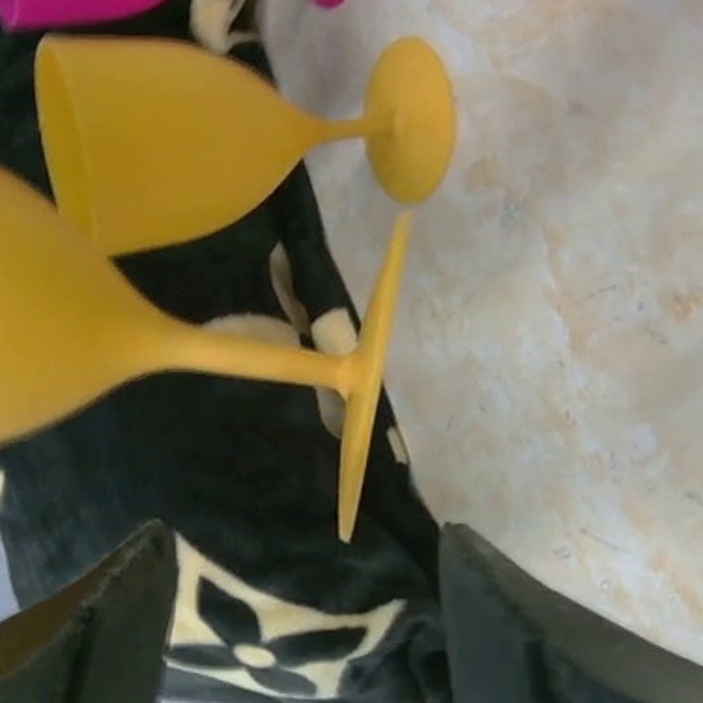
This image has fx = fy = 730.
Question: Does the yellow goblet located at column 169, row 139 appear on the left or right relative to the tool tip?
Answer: It's left for the yellow goblet located at column 169, row 139.

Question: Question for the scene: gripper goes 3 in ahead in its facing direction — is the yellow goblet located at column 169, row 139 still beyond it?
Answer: yep

